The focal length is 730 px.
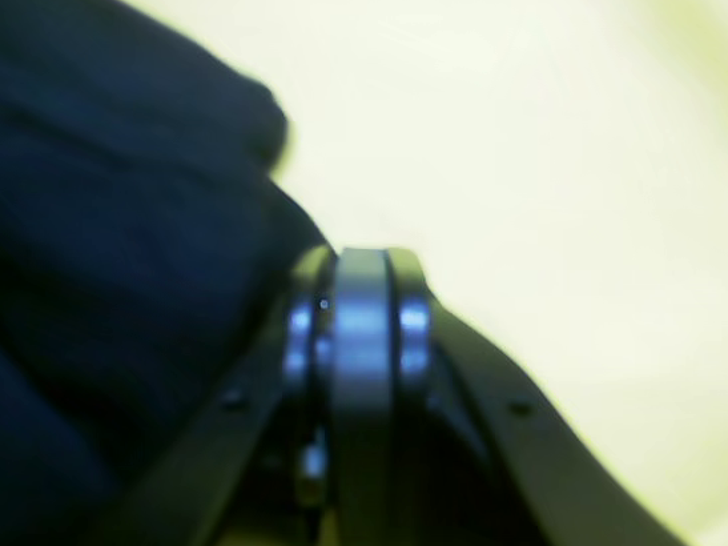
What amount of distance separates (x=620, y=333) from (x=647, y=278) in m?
0.01

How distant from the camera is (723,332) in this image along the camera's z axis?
0.524 feet

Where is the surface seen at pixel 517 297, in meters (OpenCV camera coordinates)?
(0.034, 0.006, 0.162)

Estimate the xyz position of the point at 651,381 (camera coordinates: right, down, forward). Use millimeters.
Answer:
(63, 24, 157)

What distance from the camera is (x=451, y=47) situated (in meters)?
0.18

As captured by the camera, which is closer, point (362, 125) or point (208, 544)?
point (208, 544)

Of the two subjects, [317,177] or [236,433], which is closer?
[236,433]

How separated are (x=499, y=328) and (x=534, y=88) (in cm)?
5.7

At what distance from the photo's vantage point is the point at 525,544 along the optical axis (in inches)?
2.57

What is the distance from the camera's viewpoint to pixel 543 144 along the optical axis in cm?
17.0

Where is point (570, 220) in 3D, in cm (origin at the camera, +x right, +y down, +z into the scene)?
(4.7, -1.2, 16.6)

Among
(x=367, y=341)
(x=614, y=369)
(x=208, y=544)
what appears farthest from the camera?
(x=614, y=369)

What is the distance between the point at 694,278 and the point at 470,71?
0.229 ft

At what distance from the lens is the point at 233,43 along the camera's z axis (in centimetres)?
17.7

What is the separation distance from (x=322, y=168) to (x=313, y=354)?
82 mm

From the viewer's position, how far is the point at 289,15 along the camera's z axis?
178 millimetres

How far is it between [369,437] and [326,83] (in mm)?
105

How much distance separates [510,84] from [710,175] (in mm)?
50

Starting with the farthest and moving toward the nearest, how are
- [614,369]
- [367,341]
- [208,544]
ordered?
[614,369] > [367,341] > [208,544]

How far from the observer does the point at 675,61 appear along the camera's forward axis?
0.573 feet

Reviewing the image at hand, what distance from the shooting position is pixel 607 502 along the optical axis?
6.6 centimetres

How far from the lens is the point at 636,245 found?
164 millimetres
